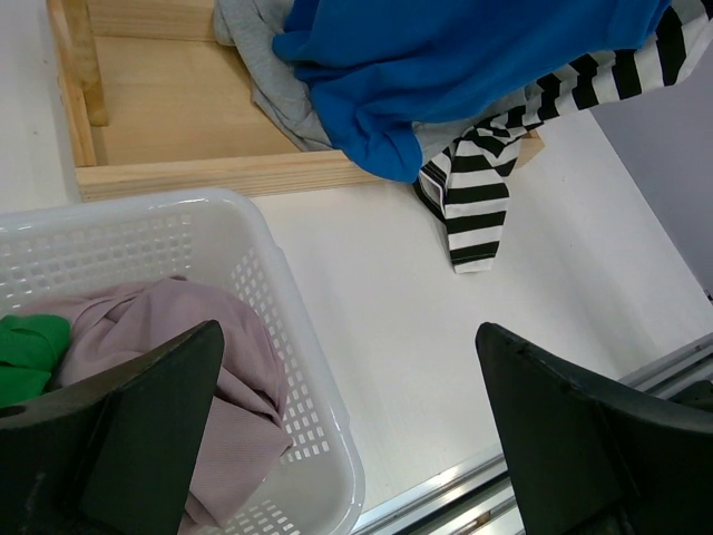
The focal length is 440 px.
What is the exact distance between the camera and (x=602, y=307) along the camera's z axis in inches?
23.39

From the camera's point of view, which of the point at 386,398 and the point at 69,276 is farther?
the point at 386,398

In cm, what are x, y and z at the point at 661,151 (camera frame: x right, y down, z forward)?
(54.8, -21.8, 77.7)

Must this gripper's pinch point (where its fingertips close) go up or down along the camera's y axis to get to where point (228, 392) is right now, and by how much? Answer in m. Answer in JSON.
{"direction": "down", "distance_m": 0.063}

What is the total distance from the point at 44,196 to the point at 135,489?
399mm

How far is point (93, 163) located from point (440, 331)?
1.222ft

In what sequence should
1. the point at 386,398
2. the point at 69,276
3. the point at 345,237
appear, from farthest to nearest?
the point at 345,237 > the point at 386,398 > the point at 69,276

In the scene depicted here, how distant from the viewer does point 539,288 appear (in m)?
0.565

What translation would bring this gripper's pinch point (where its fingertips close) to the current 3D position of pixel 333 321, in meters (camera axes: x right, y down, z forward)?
(-0.023, 0.031, 0.292)

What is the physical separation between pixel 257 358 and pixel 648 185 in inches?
32.31

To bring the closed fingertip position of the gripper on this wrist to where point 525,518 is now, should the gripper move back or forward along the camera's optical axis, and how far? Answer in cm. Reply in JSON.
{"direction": "back", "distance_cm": 4.1}

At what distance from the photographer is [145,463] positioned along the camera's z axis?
0.304ft

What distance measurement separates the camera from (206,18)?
50.2cm

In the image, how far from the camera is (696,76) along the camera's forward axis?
2.337 ft

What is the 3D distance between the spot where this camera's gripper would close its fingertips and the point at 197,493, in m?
0.204

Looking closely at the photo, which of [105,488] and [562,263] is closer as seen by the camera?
[105,488]

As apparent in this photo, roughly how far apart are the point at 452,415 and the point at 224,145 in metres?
0.377

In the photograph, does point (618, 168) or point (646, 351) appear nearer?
point (646, 351)

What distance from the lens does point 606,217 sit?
0.682 meters

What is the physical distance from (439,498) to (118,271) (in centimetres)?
34.8

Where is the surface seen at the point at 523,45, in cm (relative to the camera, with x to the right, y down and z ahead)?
(14.7, -20.2, 38.4)

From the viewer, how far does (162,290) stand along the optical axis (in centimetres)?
30.3

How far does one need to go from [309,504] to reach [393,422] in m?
0.140

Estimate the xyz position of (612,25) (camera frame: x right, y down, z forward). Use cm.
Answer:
(19.9, -19.3, 33.7)

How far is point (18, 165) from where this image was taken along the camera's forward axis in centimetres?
39.1

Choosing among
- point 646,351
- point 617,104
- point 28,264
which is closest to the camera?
point 28,264

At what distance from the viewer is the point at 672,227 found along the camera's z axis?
777 mm
